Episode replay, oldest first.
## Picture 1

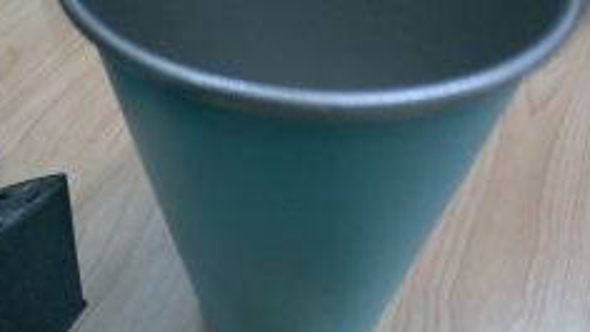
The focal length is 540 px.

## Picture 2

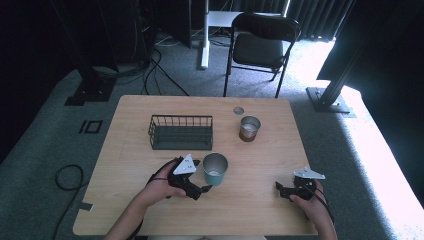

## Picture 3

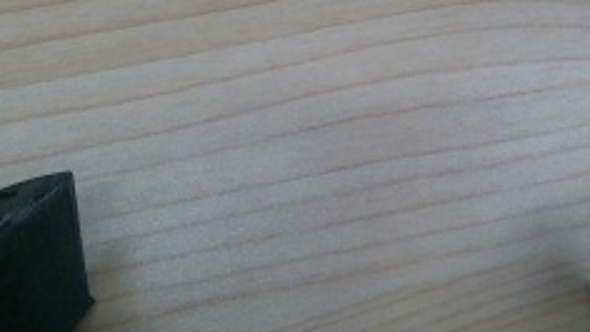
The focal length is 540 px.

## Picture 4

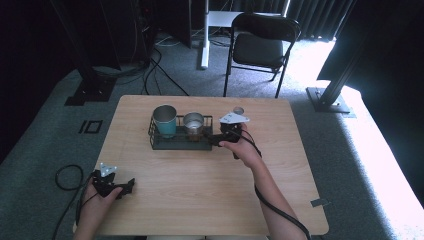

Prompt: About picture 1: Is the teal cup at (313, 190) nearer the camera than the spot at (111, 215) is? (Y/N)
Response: Y.

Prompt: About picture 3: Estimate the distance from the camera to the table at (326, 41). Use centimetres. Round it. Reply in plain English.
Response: 12cm, roughly.

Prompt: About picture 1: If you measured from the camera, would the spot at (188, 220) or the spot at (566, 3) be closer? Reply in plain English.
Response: That would be the spot at (566, 3).

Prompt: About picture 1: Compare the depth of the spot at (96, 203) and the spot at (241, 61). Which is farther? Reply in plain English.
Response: The farther one is the spot at (96, 203).

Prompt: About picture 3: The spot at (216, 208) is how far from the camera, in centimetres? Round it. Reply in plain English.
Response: About 10cm from the camera.

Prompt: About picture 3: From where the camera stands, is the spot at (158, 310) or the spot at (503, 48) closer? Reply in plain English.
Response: The spot at (158, 310) sits closer.

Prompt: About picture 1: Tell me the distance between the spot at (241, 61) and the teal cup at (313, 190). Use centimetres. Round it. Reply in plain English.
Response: Just about 7cm.

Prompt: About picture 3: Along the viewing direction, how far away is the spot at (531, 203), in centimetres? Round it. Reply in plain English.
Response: I'd estimate 10cm.

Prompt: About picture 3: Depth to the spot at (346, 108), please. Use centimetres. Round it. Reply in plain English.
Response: I'd estimate 11cm.

